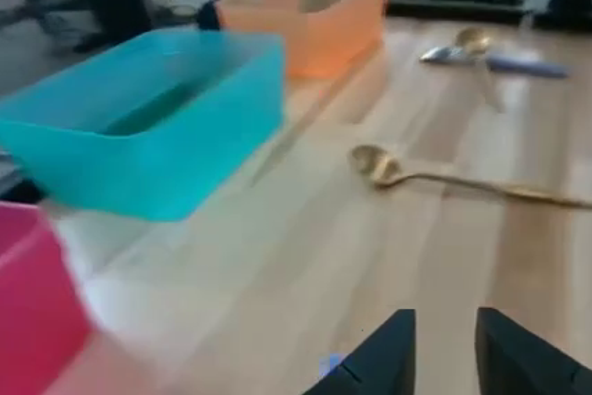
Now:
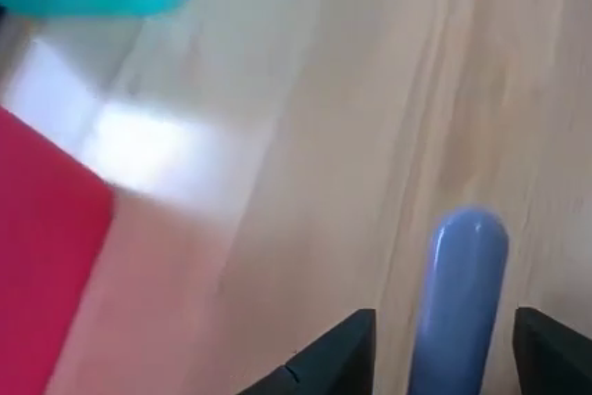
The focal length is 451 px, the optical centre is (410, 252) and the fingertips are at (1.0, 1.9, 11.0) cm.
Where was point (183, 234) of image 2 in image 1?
[137, 366]
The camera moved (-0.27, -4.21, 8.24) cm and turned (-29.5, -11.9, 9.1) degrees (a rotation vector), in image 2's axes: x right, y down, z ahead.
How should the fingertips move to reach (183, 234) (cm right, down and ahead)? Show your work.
Match in image 1: (137, 366)
Lens distortion: small
Without the rotation = (137, 366) rotated by (29.5, 11.9, -9.1) degrees = (257, 160)
Disparity in x = 257 - 183 = 74 px
Pixels from centre = 257 - 410 = -153 px
Depth = (focal length * move right - pixels from centre * move ahead) / disparity = (451 * (-0.27) - (-153) * 8.24) / 74 = (-121.77 - (-1260.72)) / 74 = 1138.95 / 74 = 15.4 cm
Right of the camera = (x - centre x) * depth / focal length = (183 - 410) * 15.4 / 451 = -7.8 cm
Down from the camera = (y - centre y) * depth / focal length = (234 - 252) * 15.4 / 451 = -0.6 cm
From the fingertips = (right, down, depth) - fingertips = (-7.8, -0.6, 15.4) - (1.0, 1.9, 11.0) = (-8.8, -2.5, 4.4) cm
Would closing now pinch that exact spot? no
